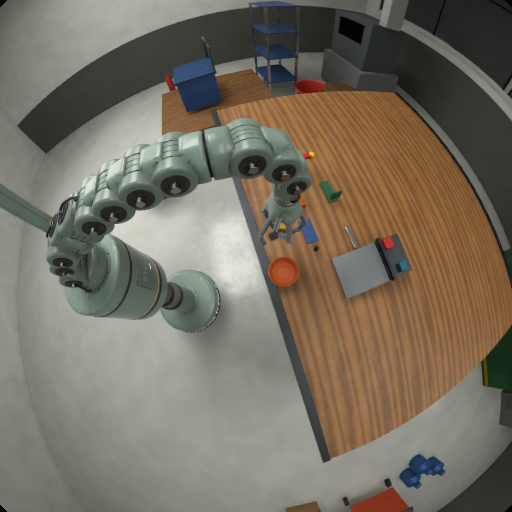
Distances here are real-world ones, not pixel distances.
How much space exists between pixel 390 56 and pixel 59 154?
5.654 m

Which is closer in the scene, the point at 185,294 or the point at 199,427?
the point at 185,294

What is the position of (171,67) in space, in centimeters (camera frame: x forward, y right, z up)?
(258.3, -151.2, 337.4)

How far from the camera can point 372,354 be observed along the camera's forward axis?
0.679 metres

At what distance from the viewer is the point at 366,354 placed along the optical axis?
2.238 ft

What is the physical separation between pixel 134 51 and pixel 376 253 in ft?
14.399

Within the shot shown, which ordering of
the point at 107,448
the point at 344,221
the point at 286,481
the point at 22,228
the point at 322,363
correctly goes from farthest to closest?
the point at 22,228 > the point at 107,448 > the point at 286,481 > the point at 344,221 > the point at 322,363

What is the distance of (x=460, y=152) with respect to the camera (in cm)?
194.5

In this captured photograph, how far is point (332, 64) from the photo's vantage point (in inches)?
80.55

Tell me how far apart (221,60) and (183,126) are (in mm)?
2198

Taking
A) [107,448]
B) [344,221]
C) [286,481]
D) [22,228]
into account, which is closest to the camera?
[344,221]

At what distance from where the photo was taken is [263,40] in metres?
2.504

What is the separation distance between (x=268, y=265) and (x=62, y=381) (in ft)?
9.101

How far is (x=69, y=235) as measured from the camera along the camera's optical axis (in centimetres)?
30.5

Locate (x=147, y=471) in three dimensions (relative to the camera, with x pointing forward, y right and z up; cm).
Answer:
(115.8, -108.2, -214.9)

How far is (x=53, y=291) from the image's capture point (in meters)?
1.778

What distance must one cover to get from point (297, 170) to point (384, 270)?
0.596 m

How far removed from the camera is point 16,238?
6.551 ft

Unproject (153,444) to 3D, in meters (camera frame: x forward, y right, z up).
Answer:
(1.271, -0.942, -1.732)

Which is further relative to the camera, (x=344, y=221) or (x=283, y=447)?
(x=283, y=447)

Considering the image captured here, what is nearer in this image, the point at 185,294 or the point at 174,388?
the point at 185,294

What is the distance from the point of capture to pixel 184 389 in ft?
4.719

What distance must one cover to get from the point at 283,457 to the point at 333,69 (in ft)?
14.701
